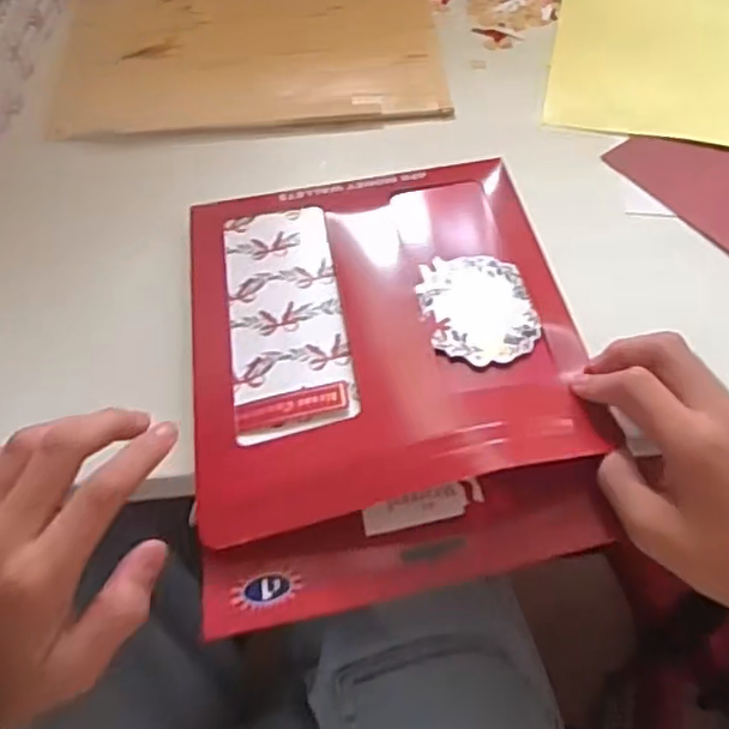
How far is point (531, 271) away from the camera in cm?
39.7

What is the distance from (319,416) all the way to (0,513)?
0.427 feet

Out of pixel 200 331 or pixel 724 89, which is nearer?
pixel 200 331

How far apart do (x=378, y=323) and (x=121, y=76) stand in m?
0.294

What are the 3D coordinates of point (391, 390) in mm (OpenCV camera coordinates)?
(15, 7, 361)

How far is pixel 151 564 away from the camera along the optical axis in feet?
1.034

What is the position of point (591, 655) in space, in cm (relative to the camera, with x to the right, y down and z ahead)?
(23.3, 27.6, 78.9)

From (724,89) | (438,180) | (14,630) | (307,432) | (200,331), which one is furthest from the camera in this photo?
(724,89)

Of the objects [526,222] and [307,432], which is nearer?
[307,432]

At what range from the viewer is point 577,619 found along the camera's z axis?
79.5 cm

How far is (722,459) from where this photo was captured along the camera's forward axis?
0.979 ft

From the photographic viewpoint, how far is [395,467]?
356 mm

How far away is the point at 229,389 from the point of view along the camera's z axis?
0.372 metres

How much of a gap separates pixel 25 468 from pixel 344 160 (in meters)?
0.260

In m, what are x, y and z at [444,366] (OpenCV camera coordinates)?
(0.041, -0.004, 0.365)

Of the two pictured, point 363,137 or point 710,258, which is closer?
point 710,258

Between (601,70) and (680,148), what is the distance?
0.097m

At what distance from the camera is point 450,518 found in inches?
13.81

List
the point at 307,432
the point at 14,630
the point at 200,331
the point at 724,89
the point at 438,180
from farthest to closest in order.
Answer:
the point at 724,89 → the point at 438,180 → the point at 200,331 → the point at 307,432 → the point at 14,630

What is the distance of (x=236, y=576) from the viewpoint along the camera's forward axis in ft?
1.110

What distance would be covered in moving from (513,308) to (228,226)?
0.569 feet

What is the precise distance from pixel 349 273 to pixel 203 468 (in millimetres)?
123

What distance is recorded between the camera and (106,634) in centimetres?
30.9
